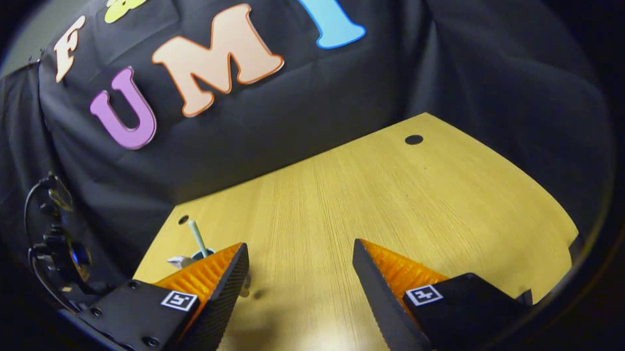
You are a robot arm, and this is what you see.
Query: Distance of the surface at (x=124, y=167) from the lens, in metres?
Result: 0.606 m.
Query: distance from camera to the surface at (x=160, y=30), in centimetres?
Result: 38.5 cm.
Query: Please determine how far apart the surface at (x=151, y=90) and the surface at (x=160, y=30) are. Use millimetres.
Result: 246 mm.
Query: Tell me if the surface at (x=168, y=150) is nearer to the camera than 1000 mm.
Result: Yes.
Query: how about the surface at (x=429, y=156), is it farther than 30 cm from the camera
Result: Yes.
